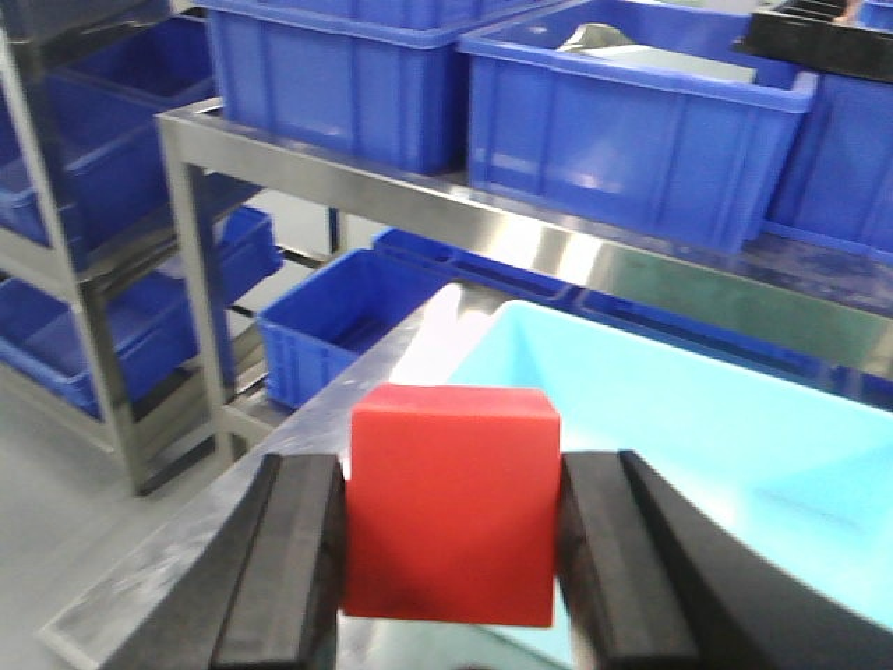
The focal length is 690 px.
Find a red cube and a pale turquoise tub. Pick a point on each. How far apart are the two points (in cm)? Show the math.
Red cube: pixel (454, 510), depth ≈ 11.3 cm
Pale turquoise tub: pixel (726, 447), depth ≈ 52.4 cm
Gap across the image ≈ 21.9 cm
Depth gap = 52.4 - 11.3 = 41.1 cm
Distance = sqrt(gap across the image^2 + depth gap^2) = sqrt(21.9^2 + 41.1^2) = 46.6 cm
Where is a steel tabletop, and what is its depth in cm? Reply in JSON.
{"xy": [161, 554], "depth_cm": 44.4}
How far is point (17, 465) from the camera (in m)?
1.561
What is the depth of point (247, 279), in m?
1.522
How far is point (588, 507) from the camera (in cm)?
9.6
